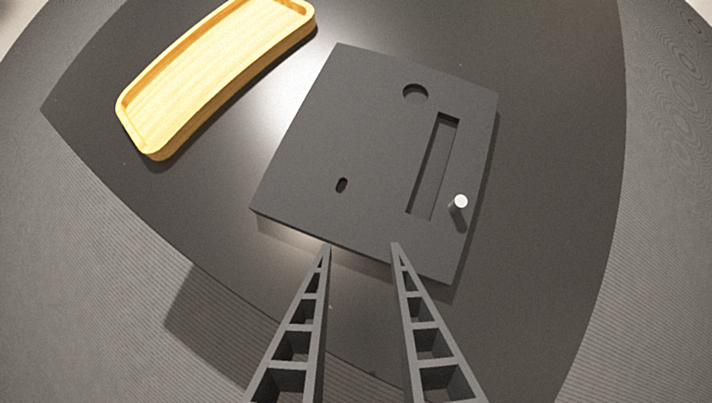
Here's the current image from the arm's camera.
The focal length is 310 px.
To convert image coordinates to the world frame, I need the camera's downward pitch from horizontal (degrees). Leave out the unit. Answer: 74
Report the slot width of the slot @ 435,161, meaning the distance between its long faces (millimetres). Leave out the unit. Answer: 24
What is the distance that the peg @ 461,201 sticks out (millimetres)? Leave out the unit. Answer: 23
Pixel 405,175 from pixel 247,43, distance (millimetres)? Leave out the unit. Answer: 271
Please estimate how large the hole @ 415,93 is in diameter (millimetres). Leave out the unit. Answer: 27
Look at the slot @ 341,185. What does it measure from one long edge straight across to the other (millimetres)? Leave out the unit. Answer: 9
